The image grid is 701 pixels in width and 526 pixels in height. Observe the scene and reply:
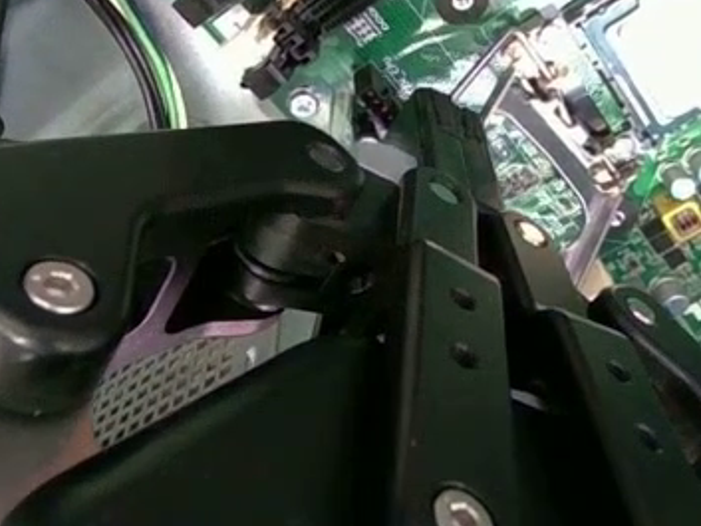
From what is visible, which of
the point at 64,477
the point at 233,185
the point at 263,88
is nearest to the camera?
the point at 64,477

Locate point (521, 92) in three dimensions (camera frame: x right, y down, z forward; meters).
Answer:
(0.039, -0.039, 0.177)

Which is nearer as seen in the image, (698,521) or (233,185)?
(698,521)

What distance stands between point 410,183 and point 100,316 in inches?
2.32

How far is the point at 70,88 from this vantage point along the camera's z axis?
0.189 metres

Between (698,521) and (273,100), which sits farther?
(273,100)

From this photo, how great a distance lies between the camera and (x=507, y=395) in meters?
0.082

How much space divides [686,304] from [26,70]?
7.31 inches

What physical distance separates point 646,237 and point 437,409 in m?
0.153

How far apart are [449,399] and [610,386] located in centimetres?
2.5

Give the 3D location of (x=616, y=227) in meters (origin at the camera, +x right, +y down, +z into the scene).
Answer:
(0.071, -0.010, 0.206)

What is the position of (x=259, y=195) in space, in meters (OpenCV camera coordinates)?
(-0.012, -0.009, 0.101)

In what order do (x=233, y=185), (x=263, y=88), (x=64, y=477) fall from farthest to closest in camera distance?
1. (x=263, y=88)
2. (x=233, y=185)
3. (x=64, y=477)

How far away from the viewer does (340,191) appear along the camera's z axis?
10.8cm

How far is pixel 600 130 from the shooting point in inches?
7.29

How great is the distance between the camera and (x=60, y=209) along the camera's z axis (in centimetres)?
8.1

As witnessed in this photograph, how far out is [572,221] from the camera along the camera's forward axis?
0.672ft

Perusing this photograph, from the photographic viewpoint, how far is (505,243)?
0.121 m

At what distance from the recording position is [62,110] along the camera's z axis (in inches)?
7.61

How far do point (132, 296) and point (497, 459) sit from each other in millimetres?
38

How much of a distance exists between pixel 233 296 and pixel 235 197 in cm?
1.9

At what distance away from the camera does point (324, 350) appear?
88 mm

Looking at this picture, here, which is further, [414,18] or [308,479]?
[414,18]
